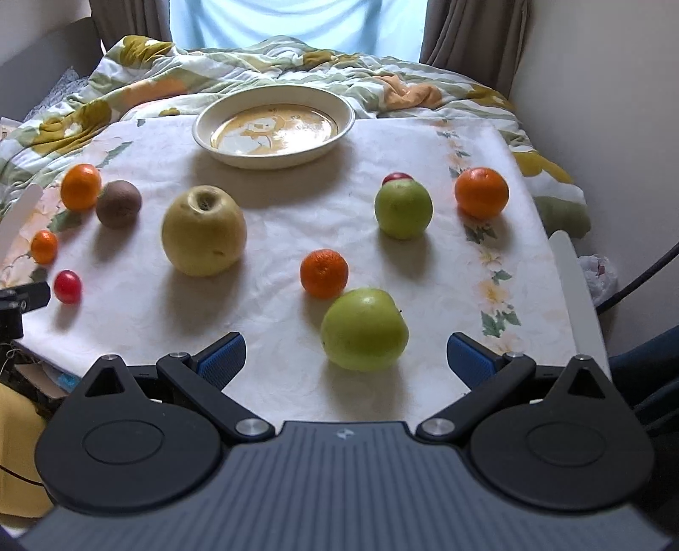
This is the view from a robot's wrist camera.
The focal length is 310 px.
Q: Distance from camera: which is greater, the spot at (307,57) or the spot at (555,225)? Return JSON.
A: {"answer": "spot at (307,57)"}
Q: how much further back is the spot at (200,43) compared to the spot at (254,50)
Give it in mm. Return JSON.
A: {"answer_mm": 210}
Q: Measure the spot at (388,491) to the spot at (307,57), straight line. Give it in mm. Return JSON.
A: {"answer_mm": 1265}
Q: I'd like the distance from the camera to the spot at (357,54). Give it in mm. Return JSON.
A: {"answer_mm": 1064}
